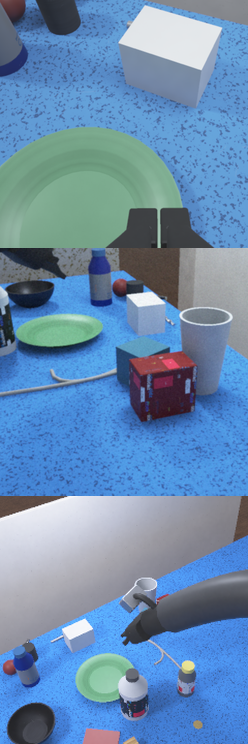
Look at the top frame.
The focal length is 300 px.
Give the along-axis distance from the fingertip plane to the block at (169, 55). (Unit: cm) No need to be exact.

Roughly 16 cm.

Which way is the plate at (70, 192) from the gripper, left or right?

Left.

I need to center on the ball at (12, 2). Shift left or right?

Left.

